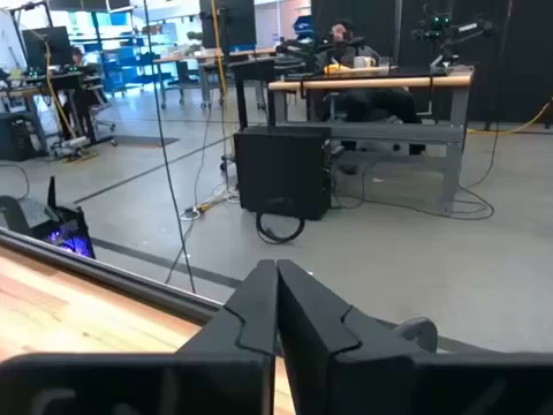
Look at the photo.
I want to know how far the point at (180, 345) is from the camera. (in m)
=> 0.36 metres
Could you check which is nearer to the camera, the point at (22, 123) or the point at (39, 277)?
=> the point at (39, 277)
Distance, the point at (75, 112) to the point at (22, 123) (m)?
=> 0.69 metres
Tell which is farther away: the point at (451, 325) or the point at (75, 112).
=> the point at (75, 112)
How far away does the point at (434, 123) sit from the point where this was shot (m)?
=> 2.43 metres
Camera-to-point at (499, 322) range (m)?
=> 1.61 metres
